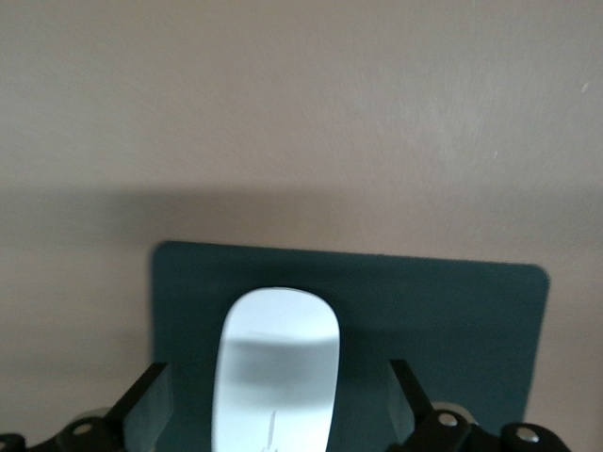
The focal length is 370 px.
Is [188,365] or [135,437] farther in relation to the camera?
[188,365]

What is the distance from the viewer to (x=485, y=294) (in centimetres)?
18.8

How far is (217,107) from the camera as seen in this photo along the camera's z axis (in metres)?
0.173

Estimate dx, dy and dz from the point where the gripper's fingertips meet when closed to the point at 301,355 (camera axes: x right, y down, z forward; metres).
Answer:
(0.009, -0.001, 0.015)

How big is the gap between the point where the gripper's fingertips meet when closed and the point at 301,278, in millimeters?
45

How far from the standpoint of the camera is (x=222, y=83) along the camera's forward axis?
171 mm

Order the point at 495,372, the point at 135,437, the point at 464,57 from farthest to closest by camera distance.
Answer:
the point at 495,372 → the point at 464,57 → the point at 135,437

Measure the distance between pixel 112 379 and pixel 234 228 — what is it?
0.364ft

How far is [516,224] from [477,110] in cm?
6.0

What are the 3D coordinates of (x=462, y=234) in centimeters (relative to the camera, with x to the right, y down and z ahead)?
(7.9, 0.2, 18.3)

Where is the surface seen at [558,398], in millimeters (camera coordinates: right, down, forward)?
(139, 93, 199)

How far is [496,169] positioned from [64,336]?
9.46 inches

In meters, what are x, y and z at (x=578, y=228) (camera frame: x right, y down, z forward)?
(0.138, -0.001, 0.182)

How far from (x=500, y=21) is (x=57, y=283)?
253mm

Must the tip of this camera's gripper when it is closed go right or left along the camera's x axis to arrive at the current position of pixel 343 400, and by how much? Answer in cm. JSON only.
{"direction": "right", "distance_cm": 3.2}

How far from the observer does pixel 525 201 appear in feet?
0.589

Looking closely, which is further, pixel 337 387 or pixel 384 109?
pixel 337 387

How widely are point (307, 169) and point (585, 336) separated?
0.562ft

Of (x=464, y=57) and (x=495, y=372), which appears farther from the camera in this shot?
(x=495, y=372)

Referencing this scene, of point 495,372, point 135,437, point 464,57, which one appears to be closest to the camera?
point 135,437

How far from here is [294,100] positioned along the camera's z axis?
172mm

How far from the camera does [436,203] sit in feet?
0.591

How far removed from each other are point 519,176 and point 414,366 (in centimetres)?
11.2

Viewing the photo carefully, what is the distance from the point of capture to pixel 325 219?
183 mm

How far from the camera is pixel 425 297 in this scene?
18.9 cm

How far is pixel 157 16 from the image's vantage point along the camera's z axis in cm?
16.6

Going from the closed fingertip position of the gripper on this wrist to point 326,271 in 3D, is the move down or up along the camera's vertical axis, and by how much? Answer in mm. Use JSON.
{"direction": "up", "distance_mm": 41}
